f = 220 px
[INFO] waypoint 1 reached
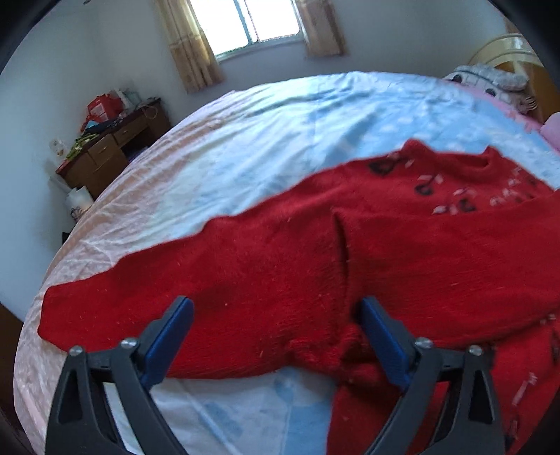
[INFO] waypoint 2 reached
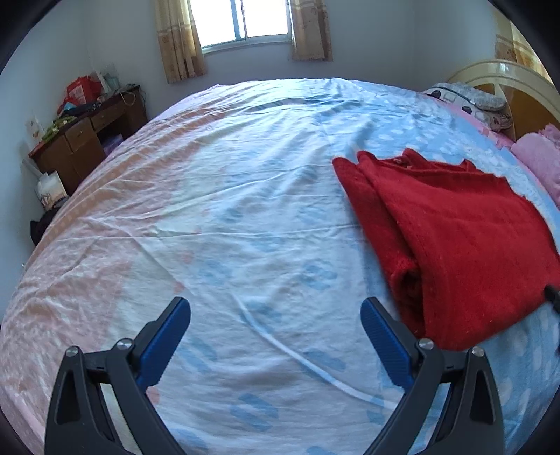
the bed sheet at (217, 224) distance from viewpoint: 8.3in
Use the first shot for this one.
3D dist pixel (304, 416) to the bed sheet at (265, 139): 13.7in
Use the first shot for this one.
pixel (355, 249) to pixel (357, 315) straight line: 1.6in
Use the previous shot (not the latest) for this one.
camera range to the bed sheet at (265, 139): 12.6in
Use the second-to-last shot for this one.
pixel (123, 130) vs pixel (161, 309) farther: Pixel (123, 130)
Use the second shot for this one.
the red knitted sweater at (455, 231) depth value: 6.1in
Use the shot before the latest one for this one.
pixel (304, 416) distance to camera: 3.3in
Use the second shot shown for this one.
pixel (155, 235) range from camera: 8.2in
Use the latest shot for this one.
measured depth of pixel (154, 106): 64.3in
